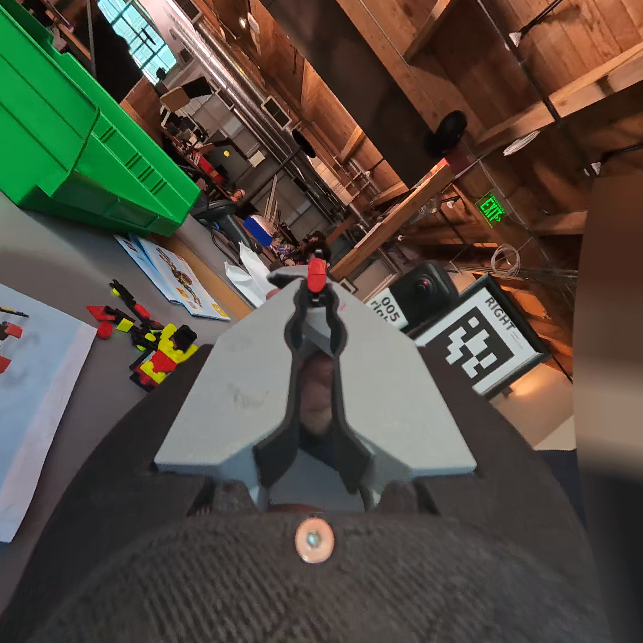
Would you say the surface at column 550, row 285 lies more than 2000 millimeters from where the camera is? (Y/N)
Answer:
Y
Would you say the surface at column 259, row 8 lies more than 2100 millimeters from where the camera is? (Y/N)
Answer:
Y
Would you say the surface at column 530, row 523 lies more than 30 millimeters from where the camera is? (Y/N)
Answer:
Y
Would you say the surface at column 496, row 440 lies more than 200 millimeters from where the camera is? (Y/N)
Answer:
N
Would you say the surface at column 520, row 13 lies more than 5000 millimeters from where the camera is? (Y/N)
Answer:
N
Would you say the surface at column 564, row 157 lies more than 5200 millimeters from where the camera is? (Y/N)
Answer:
N
